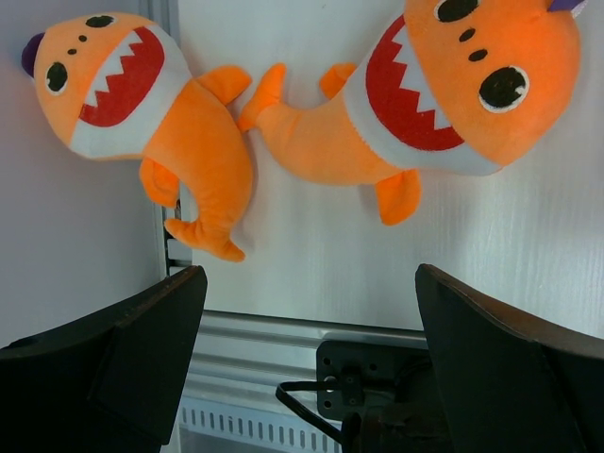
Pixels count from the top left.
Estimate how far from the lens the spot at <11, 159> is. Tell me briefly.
That's 27 cm.
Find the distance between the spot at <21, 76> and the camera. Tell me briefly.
Somewhere near 28 cm.
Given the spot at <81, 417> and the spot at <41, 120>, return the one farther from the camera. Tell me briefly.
The spot at <41, 120> is farther.
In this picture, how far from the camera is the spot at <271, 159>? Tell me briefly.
Depth: 32 cm.
